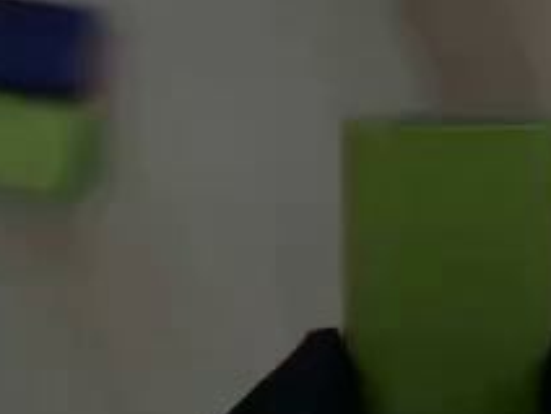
Which is farther out, the point at 118,196 or the green block at 450,305?

The point at 118,196

Compare the depth of the point at 482,243 and the point at 92,173; which is closer to the camera?

The point at 482,243

How far from the camera would you say the point at 81,110 is, in centimeters?

About 23.9 cm

Is the point at 191,82 or the point at 539,339 the nearer one?

The point at 539,339

Can you estimate how far the point at 118,196 is from the green block at 450,305, in centimeters?

About 17.4 cm

